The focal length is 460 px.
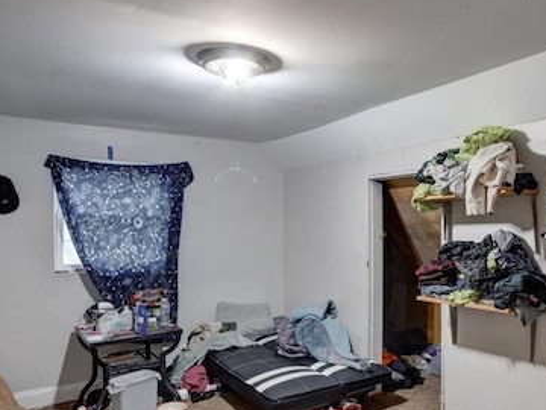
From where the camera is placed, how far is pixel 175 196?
4578mm

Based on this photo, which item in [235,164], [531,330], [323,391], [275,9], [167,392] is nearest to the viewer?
[275,9]

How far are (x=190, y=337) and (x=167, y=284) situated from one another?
1.79ft

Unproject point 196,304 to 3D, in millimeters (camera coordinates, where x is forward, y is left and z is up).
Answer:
(4725, 730, -999)

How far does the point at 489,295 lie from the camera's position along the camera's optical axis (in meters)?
2.52

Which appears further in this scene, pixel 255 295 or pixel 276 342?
pixel 255 295

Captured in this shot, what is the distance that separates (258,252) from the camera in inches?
200

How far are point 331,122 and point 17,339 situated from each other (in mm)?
3115

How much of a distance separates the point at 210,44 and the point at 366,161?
76.7 inches

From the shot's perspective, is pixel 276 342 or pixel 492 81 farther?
pixel 276 342

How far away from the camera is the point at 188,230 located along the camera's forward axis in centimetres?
473

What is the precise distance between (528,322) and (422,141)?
1.52 m

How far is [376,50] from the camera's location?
2325 mm

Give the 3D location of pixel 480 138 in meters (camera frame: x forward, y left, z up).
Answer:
(2.55, -1.21, 0.39)

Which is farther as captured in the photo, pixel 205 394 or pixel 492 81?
pixel 205 394

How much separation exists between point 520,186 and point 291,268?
9.88ft

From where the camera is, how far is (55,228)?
4243 mm

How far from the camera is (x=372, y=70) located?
8.57 ft

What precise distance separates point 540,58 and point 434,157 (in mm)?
946

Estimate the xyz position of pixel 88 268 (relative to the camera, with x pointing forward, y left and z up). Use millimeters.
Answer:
(4162, 1507, -542)

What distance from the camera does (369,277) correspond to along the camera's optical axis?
3914 millimetres

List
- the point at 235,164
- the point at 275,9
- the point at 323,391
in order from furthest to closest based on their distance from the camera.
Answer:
the point at 235,164 > the point at 323,391 > the point at 275,9

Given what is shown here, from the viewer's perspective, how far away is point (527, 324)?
7.66 feet
